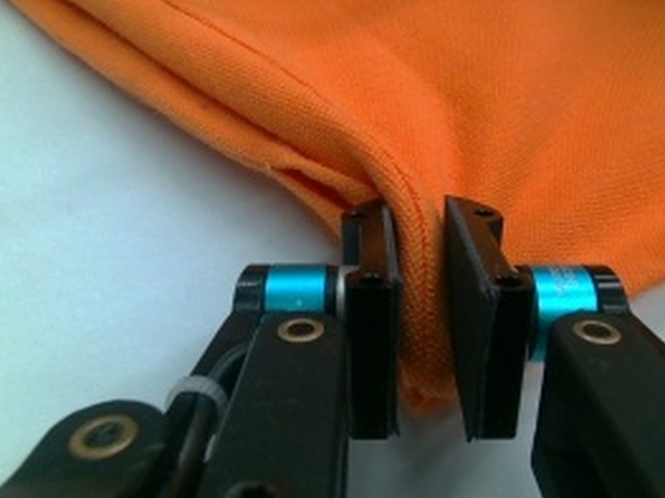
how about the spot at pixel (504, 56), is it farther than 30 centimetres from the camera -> no
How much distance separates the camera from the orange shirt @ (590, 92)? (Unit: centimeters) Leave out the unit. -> 14.2
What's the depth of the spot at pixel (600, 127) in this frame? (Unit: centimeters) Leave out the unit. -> 13.3
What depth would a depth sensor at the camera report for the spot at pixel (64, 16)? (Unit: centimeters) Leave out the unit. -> 14.9
